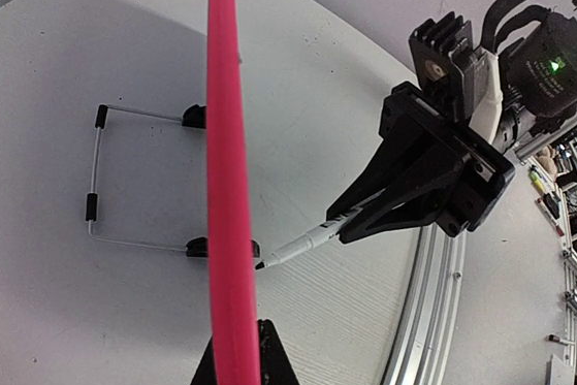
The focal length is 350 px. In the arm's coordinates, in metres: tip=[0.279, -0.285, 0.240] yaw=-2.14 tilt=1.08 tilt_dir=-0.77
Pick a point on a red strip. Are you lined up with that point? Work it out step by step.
Red strip: pixel (230, 247)
Spot straight below the gripper: (157, 350)
Error right in the picture ≈ -0.022 m (measured in the arm's xy plane; from this camera angle, the point appears right of the landing spot)
Error up in the picture ≈ 0.008 m
Picture right, in the arm's axes = (cos(yaw), sin(yaw)) = (cos(-2.14), sin(-2.14)) = (-0.539, -0.842)
Picture up, in the arm's axes = (-sin(yaw), cos(yaw)) = (0.842, -0.539)
Move = error right · picture right + error up · picture up = -0.022 · (-0.539, -0.842) + 0.008 · (0.842, -0.539) = (0.019, 0.014) m
Target = tip + move = (0.279, -0.285) + (0.019, 0.014) = (0.298, -0.271) m
Length of the move = √(0.019² + 0.014²) = 0.024 m
Lined up (within 0.02 m)? 0.024 ≥ 0.02, so no
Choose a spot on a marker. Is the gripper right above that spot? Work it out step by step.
Marker: pixel (329, 229)
Spot straight below the gripper: (157, 350)
Error right in the picture ≈ 0.069 m
Error up in the picture ≈ 0.063 m
Picture right, in the arm's axes = (cos(yaw), sin(yaw)) = (cos(-2.14), sin(-2.14)) = (-0.539, -0.842)
Picture up, in the arm's axes = (-sin(yaw), cos(yaw)) = (0.842, -0.539)
Move = error right · picture right + error up · picture up = 0.069 · (-0.539, -0.842) + 0.063 · (0.842, -0.539) = (0.016, -0.092) m
Target = tip + move = (0.279, -0.285) + (0.016, -0.092) = (0.295, -0.377) m
Length of the move = √(0.016² + (-0.092)²) = 0.093 m
Lined up (within 0.02 m)? 0.093 ≥ 0.02, so no
